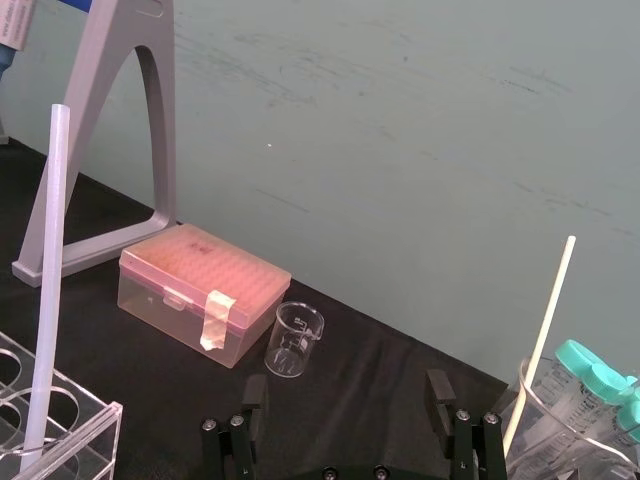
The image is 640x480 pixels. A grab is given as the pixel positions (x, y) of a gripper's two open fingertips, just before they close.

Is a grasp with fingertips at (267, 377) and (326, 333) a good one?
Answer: Yes

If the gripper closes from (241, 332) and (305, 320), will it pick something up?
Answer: No

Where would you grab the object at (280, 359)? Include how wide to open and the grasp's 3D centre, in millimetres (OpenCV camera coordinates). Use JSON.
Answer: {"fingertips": [[260, 360], [324, 342]], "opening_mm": 65, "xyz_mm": [-24, 85, 319]}

